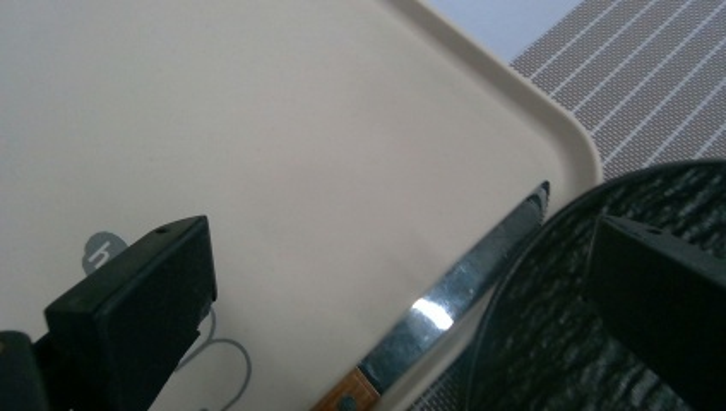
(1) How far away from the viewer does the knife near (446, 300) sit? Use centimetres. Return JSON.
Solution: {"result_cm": 14.0}
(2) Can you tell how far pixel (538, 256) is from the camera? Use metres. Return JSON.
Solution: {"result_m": 0.128}
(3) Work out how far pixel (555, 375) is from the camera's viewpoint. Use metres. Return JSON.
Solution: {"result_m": 0.121}
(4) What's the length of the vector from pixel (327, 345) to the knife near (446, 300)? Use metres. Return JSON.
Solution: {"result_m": 0.048}
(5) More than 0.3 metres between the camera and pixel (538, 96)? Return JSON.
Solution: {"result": false}
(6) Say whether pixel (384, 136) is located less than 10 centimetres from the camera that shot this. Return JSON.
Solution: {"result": false}
